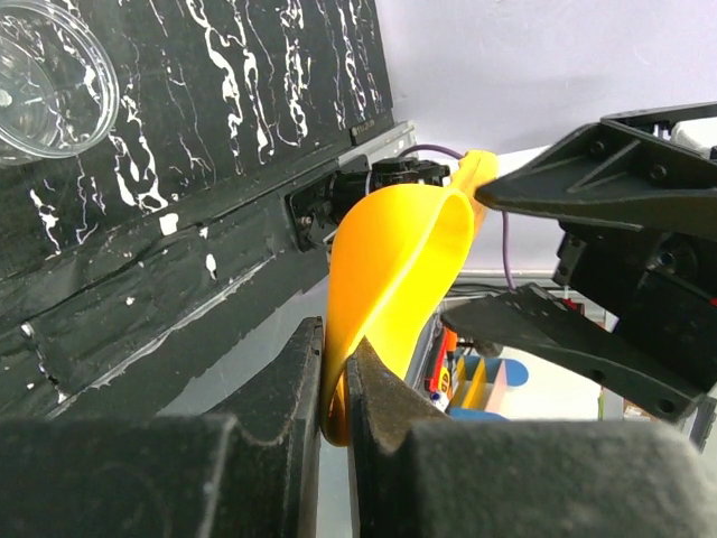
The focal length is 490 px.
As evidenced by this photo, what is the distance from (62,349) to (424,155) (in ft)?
2.202

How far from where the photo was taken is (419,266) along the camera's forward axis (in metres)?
0.208

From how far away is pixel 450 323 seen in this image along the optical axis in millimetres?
246

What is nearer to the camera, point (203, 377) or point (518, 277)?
point (203, 377)

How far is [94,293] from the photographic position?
13.70 inches

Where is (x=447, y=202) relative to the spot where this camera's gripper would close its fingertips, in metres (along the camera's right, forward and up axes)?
(0.043, 0.041, 0.045)

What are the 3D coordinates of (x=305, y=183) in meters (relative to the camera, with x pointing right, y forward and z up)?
(-0.063, 0.575, 0.102)

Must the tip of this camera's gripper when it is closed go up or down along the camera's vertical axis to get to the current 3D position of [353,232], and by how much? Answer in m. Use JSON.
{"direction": "up", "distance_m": 0.031}

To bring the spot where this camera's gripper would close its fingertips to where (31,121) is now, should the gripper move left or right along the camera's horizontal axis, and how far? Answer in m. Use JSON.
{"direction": "left", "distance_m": 0.203}

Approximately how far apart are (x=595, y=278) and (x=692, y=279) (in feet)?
0.150

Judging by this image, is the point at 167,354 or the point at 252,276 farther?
the point at 252,276

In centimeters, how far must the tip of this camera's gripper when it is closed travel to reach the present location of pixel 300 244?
42.3

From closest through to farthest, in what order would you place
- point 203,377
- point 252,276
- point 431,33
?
1. point 203,377
2. point 252,276
3. point 431,33

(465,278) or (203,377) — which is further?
(465,278)

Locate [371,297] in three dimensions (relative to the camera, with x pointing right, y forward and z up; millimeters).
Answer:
(3, 128, -8)

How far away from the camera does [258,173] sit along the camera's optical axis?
1.656 feet

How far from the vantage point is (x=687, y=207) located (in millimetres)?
194

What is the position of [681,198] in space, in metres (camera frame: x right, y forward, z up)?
(0.127, 0.193, 0.027)

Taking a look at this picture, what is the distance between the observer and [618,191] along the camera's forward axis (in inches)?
8.11

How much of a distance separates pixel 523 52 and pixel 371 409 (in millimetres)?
757

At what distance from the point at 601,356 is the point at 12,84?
1.233 feet

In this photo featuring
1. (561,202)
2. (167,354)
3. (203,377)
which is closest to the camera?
(561,202)

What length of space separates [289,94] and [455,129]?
1.159ft

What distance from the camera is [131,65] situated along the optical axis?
36.9 centimetres

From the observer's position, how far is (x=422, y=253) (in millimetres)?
208

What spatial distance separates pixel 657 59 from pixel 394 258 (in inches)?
27.49

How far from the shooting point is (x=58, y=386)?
321mm
